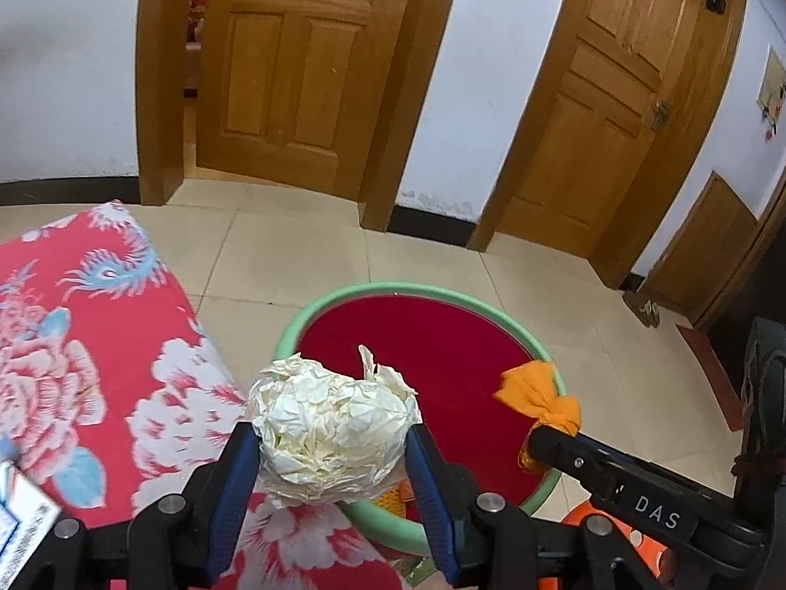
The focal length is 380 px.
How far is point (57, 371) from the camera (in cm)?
20.1
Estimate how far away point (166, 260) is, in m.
1.113
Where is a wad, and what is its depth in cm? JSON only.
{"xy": [542, 390], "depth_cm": 19.0}
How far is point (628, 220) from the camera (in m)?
1.420
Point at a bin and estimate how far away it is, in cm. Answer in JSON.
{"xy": [438, 292], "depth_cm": 35.7}
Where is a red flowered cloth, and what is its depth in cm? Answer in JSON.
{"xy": [35, 372], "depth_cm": 19.6}
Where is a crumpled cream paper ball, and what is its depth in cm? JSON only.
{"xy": [334, 421], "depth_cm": 11.9}
